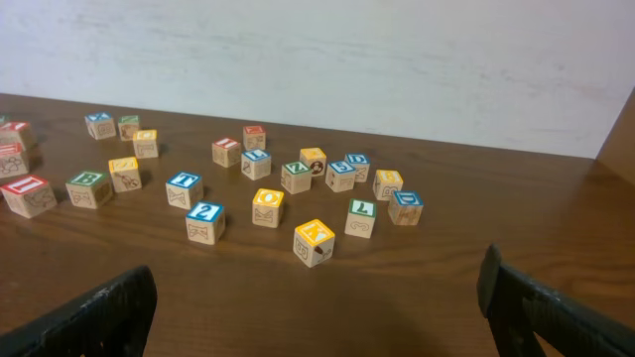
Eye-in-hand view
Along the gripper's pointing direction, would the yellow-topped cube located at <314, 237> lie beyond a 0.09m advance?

yes

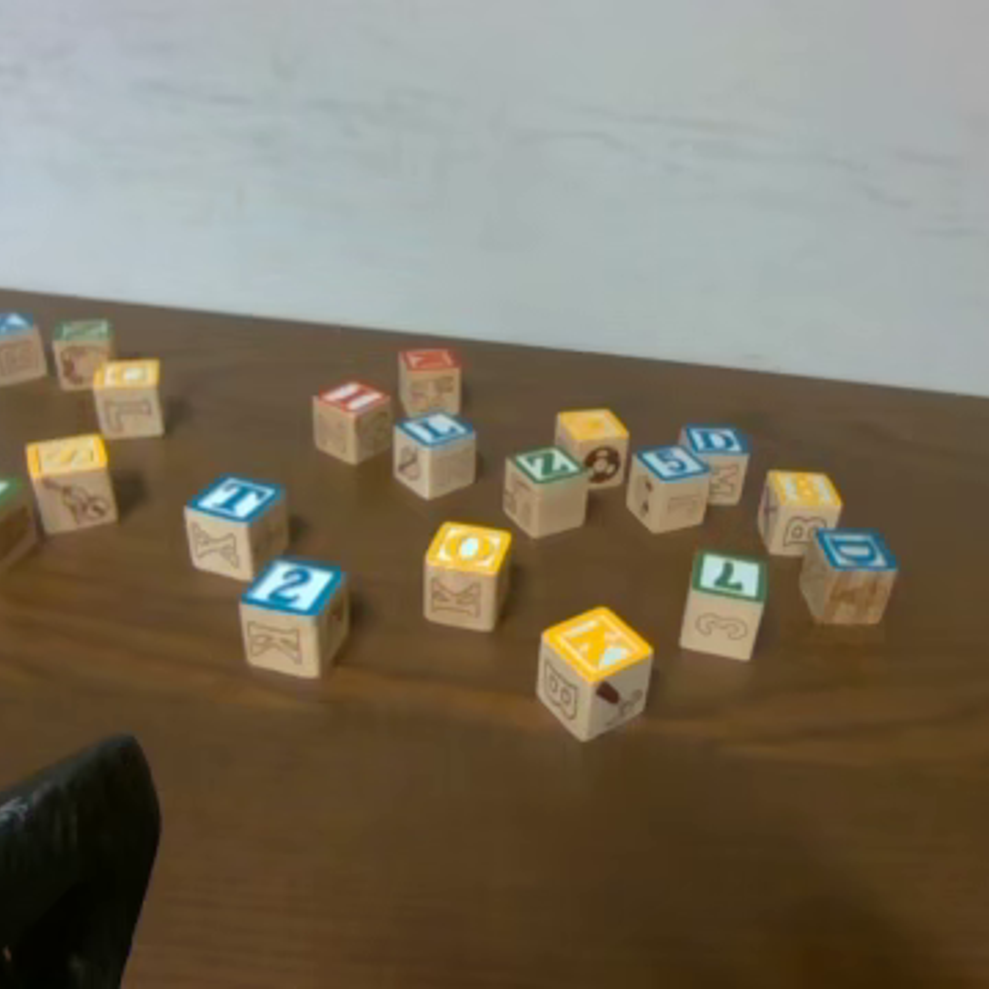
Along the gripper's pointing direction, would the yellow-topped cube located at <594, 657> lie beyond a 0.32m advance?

no

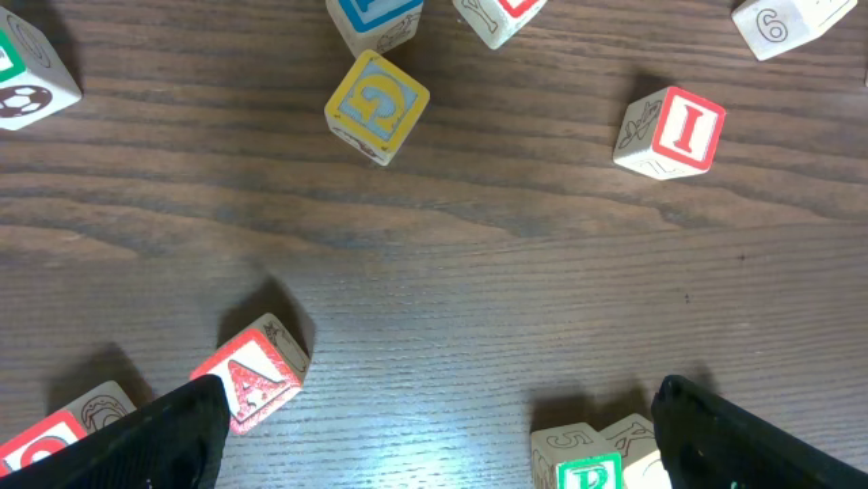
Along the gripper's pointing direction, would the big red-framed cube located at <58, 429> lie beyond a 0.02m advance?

yes

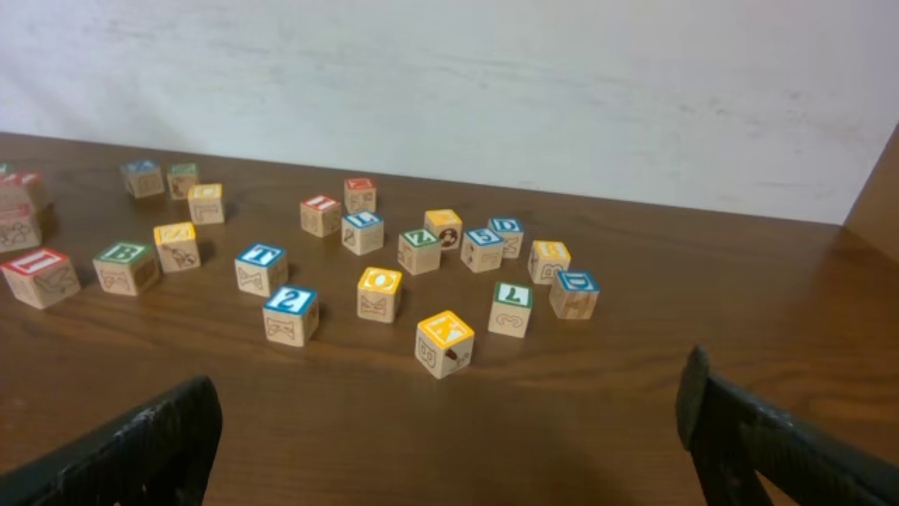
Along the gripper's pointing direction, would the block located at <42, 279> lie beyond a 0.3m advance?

no

